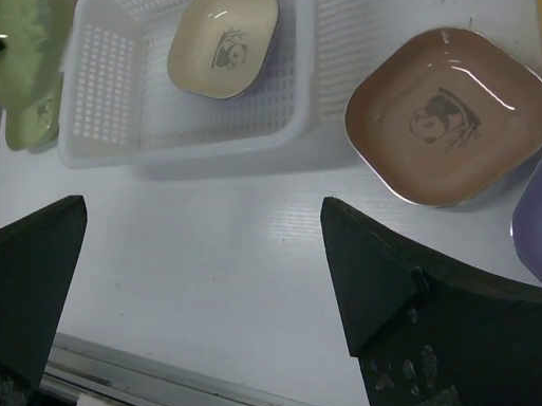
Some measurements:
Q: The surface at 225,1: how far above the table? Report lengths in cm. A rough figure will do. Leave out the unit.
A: 3
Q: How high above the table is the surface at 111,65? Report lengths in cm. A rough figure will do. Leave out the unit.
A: 5
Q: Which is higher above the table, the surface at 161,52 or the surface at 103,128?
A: surface at 103,128
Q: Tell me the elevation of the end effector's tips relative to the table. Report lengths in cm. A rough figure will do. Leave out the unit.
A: 30
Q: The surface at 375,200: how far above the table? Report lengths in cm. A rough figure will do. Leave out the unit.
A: 0
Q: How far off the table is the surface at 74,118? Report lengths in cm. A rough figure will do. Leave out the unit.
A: 9
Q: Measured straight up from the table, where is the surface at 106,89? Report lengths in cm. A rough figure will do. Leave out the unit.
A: 5
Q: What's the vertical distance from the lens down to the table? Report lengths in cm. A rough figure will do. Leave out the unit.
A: 42
